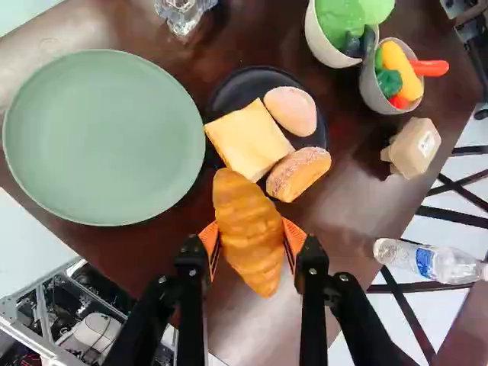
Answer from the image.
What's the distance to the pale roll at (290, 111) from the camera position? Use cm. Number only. 32.2
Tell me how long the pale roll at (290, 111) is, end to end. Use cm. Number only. 10.5
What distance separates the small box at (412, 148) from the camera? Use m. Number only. 0.400
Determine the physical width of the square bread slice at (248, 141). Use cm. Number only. 11.5
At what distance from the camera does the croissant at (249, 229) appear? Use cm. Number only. 16.0
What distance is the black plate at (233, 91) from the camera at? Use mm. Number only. 330
